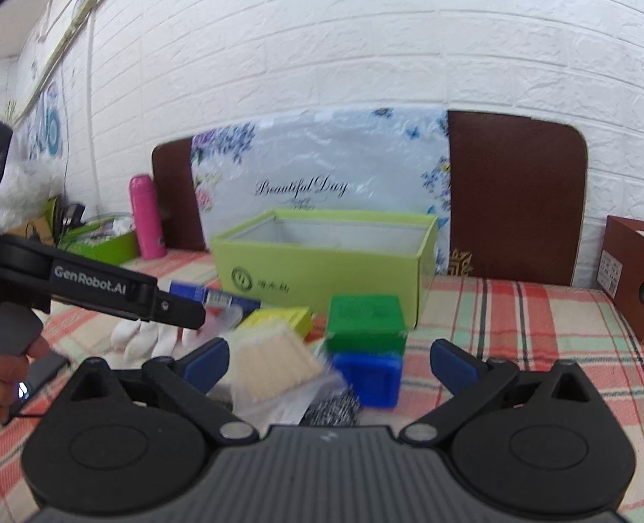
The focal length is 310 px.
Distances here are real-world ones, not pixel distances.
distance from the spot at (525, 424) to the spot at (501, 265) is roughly 43.0 cm
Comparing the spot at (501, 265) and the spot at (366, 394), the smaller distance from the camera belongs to the spot at (366, 394).
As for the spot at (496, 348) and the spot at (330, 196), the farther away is the spot at (330, 196).
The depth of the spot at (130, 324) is 32.3 cm.
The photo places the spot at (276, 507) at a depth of 3.7 cm.
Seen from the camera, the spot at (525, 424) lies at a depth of 5.0 cm.
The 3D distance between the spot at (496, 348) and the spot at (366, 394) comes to 15.2 cm.
